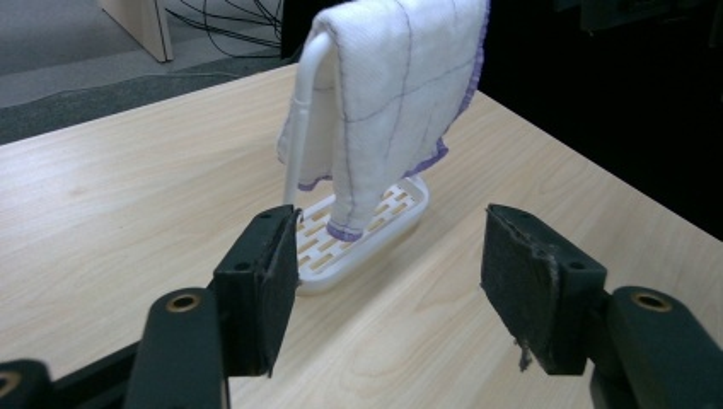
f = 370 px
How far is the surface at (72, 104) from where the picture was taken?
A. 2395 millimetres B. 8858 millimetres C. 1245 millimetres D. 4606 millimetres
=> C
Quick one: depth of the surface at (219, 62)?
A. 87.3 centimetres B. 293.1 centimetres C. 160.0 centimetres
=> C
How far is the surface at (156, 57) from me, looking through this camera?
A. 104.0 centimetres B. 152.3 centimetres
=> B
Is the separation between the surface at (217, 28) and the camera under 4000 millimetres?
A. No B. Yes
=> B
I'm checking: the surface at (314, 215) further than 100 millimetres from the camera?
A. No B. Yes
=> B
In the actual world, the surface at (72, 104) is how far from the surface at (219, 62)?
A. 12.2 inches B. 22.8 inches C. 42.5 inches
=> B
